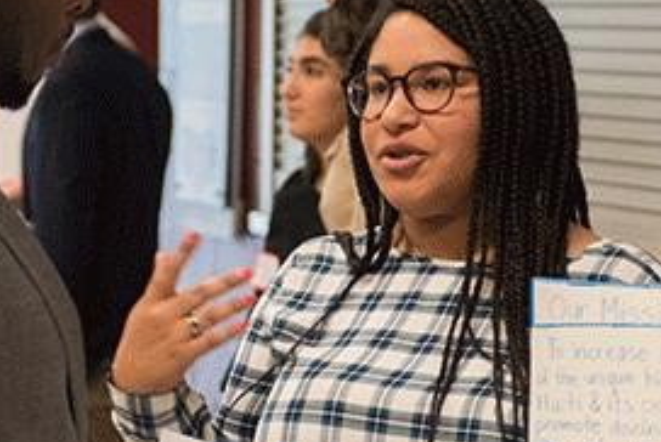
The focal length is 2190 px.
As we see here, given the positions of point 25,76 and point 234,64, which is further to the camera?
point 234,64

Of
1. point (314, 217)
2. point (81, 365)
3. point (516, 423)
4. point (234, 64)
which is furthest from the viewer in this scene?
point (234, 64)

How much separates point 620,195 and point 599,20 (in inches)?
15.1

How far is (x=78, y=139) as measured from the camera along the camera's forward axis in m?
4.74

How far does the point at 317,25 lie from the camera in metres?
4.58

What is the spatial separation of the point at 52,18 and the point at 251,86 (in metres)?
5.07

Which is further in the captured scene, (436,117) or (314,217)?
(314,217)

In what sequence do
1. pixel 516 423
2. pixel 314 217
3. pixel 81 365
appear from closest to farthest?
pixel 81 365 → pixel 516 423 → pixel 314 217

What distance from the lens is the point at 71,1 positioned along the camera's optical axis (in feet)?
6.10

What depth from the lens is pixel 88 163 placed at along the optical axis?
4736mm

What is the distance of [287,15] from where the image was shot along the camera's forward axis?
21.7ft

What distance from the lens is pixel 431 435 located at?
2389mm

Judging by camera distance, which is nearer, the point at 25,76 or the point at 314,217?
the point at 25,76

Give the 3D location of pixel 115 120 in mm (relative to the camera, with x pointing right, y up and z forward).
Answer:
(-461, 216, 4760)

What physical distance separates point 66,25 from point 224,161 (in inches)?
200

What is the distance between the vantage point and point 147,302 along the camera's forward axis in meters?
2.51

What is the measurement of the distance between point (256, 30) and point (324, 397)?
444cm

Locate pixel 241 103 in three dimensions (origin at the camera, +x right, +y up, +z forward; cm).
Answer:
(-28, 37, 690)

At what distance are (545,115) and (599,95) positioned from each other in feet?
7.32

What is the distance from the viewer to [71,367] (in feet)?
5.87

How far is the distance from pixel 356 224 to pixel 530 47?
147 centimetres

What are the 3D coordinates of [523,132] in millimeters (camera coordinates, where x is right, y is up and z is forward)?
(227, 105, 2572)

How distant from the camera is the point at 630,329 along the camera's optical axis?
6.50 ft
